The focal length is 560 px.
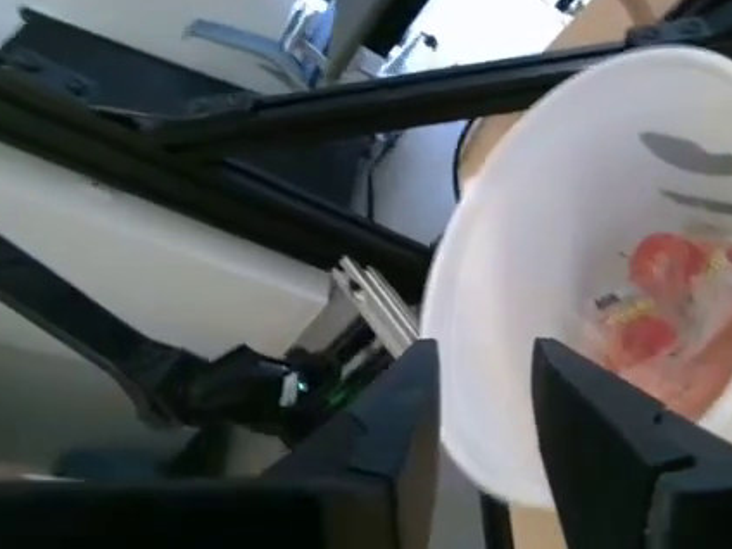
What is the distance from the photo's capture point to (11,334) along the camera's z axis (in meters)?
3.113

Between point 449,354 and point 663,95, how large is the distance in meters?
0.122

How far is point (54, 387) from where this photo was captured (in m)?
3.420

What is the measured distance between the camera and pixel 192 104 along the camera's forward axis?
29.6cm

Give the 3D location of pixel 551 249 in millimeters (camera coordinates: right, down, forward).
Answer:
(82, -11, 237)

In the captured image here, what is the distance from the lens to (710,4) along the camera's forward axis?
274 mm

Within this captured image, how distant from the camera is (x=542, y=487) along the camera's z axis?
5.79 inches

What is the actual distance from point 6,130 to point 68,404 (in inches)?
145.79

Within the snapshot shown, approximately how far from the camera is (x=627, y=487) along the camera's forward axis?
0.062 m

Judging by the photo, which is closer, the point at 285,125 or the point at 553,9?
the point at 285,125

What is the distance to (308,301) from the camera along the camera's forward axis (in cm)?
301.8

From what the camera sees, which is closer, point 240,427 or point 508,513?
point 508,513

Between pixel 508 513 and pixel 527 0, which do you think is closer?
pixel 508 513

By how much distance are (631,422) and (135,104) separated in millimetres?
289

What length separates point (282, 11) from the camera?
2872 mm

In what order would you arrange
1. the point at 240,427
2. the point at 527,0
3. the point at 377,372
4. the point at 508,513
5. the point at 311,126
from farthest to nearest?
1. the point at 527,0
2. the point at 240,427
3. the point at 377,372
4. the point at 508,513
5. the point at 311,126

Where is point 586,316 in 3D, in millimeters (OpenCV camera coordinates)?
(97, 19, 236)

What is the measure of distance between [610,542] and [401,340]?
0.285 meters

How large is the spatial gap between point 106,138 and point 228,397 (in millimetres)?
287

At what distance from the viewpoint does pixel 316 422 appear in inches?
22.16

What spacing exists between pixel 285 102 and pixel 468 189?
11.1 cm

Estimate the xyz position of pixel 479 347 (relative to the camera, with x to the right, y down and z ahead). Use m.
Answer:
(0.047, 0.030, 0.226)

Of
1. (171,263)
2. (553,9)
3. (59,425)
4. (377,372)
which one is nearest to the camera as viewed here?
(377,372)
